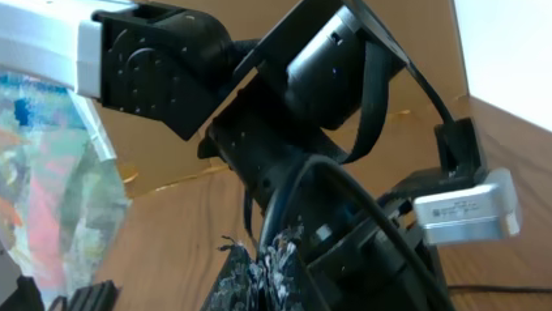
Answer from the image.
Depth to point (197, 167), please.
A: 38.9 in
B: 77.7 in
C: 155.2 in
A

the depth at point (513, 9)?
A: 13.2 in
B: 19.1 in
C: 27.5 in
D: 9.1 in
C

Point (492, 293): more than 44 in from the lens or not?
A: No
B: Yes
A

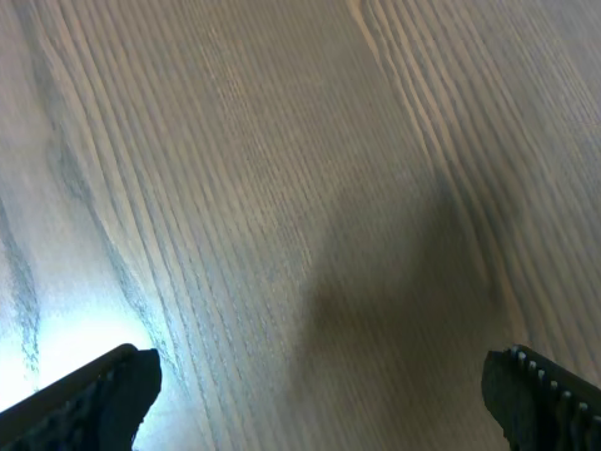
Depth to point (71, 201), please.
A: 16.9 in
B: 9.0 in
B

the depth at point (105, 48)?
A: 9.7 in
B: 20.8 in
A

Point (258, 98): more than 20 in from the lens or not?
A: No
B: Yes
A

